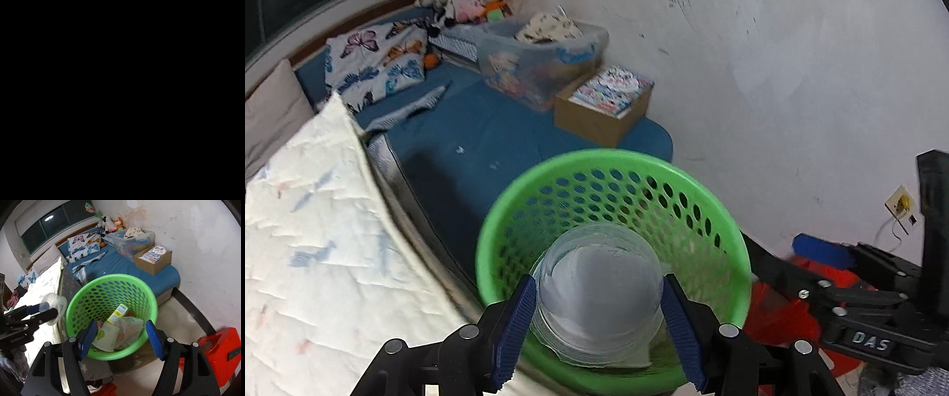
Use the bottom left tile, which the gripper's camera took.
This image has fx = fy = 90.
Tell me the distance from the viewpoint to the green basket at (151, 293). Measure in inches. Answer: It's about 9.3 in away.
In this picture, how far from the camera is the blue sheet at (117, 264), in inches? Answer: About 33.6 in from the camera.
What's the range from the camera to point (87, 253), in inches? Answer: 48.9 in, roughly.
